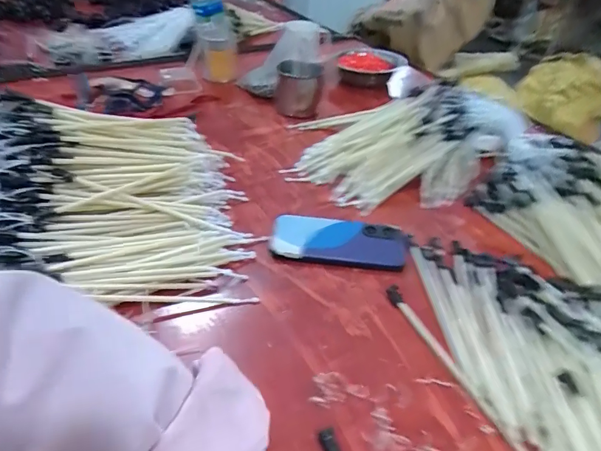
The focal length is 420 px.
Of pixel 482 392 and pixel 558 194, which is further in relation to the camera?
pixel 558 194

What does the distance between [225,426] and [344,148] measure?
1.712 ft

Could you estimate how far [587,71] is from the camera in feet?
4.30

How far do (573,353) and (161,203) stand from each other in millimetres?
466

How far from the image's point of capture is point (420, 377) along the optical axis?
39.9 centimetres

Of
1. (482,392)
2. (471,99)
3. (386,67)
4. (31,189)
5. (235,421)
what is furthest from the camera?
(386,67)

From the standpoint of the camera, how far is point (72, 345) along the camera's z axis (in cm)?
21.7

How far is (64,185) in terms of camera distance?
18.56 inches

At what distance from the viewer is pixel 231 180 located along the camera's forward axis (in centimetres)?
63.3

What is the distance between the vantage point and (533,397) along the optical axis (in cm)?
37.0

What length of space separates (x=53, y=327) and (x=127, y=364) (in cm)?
4.2

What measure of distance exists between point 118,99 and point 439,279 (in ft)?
2.19

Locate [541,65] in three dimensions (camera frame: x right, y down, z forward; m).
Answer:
(0.943, -0.625, 1.647)

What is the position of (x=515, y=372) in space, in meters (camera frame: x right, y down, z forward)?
(0.199, 0.137, 0.391)

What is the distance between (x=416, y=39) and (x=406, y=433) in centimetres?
160.1

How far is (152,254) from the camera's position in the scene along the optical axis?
469 millimetres

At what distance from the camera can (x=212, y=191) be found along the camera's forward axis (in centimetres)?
57.2

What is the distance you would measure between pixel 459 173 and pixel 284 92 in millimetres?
381

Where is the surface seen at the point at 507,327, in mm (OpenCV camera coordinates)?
(210, 104, 428)

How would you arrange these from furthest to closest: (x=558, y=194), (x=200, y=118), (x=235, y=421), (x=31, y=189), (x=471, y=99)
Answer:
(x=200, y=118), (x=471, y=99), (x=558, y=194), (x=31, y=189), (x=235, y=421)

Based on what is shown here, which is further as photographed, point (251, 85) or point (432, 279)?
point (251, 85)

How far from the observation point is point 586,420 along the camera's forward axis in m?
0.35
